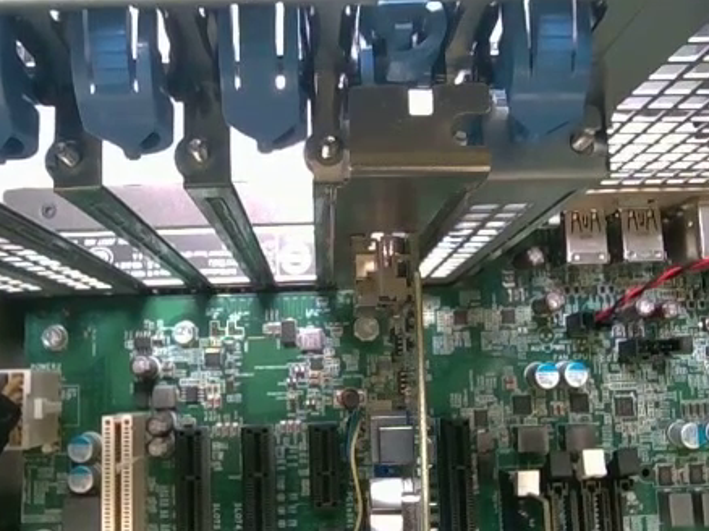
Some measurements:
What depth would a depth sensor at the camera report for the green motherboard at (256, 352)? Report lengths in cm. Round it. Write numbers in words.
Twenty centimetres
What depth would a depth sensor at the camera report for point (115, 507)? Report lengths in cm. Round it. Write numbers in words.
Eighteen centimetres
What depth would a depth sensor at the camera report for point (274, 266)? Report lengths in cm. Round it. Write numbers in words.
Eighteen centimetres
